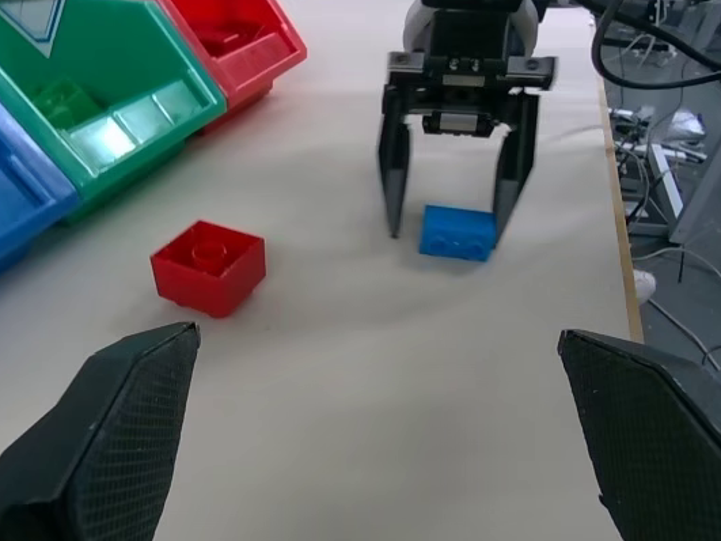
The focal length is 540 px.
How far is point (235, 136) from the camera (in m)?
0.329
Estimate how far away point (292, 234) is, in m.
0.247
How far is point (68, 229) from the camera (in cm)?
24.6
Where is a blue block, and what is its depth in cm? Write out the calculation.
Position in the image: (454, 233)
Edges: (423, 229), (496, 238)
Size in pixels = √((496 - 423)² + (238 - 229)²) = 74 px
Physical size ≈ 3.1 cm
Distance from the camera = focal length × physical size / size in pixels = 540 × 3.1 / 74 = 22.6 cm
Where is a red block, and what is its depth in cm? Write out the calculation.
Position in the image: (209, 268)
Edges: (159, 251), (257, 284)
Size in pixels = √((257 - 159)² + (284 - 251)²) = 103 px
Physical size ≈ 3.8 cm
Distance from the camera = focal length × physical size / size in pixels = 540 × 3.8 / 103 = 19.9 cm
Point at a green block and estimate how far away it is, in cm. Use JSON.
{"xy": [128, 112], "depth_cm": 24.8}
